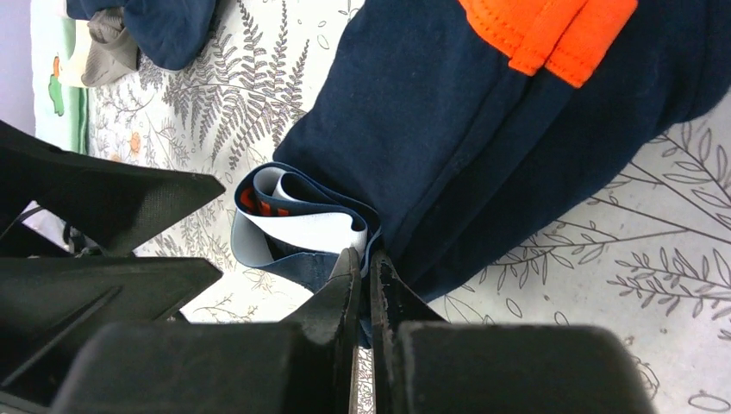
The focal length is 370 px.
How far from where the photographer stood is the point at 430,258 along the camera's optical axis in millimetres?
129

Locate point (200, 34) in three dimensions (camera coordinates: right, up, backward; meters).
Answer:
(-0.100, 0.104, -0.218)

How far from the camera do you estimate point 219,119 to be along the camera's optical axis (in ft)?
0.762

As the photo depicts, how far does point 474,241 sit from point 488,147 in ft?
0.112

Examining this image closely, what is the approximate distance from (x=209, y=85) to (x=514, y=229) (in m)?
0.208

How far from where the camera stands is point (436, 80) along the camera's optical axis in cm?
11.0

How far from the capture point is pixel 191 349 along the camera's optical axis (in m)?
0.033

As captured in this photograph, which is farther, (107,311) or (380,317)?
(107,311)

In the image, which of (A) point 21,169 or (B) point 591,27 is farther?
(A) point 21,169

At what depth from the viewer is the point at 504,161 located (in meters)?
0.108

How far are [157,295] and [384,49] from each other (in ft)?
0.419

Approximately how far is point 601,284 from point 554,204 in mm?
29

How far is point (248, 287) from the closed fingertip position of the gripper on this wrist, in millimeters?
114

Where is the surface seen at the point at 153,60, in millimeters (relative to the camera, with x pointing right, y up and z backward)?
(-147, 103, -253)

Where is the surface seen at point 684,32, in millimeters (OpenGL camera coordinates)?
(77, 44, -90)

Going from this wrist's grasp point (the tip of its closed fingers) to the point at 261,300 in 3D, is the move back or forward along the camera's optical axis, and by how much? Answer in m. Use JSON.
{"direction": "forward", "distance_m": 0.075}

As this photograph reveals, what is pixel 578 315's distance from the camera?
0.119 m

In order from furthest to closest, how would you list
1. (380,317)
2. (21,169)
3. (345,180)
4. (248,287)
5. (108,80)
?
(108,80) > (248,287) > (21,169) > (345,180) > (380,317)

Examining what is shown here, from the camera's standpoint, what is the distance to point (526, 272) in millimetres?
128

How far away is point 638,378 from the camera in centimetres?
3.2

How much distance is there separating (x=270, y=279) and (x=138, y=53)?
0.222 meters

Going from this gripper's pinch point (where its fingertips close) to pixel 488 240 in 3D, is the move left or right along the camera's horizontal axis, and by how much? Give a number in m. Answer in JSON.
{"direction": "right", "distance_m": 0.041}

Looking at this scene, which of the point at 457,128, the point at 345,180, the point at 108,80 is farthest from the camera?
the point at 108,80

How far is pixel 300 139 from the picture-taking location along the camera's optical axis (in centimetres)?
15.3

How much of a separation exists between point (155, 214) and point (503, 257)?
185 mm

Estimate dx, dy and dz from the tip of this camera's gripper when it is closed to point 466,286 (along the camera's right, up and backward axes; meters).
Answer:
(0.038, -0.010, 0.008)
